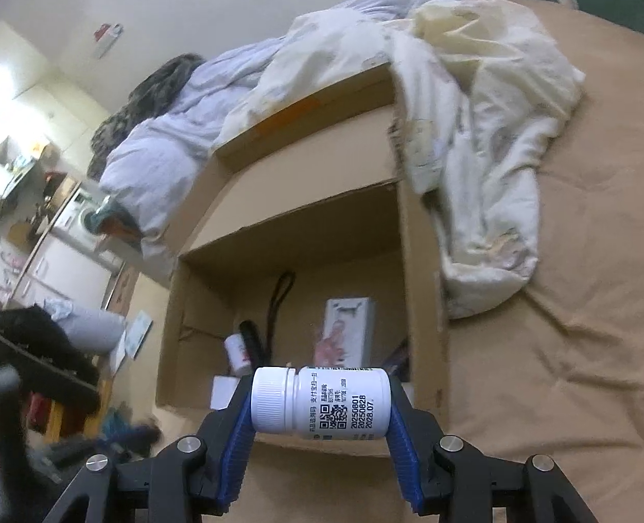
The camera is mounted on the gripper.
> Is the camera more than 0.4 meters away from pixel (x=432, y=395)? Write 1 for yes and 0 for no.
0
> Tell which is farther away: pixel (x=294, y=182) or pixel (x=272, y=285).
Pixel (x=272, y=285).
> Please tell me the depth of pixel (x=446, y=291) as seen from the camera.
0.258 meters.
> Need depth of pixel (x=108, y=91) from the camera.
1.360 meters.
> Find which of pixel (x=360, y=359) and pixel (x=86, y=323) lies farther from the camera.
Pixel (x=86, y=323).
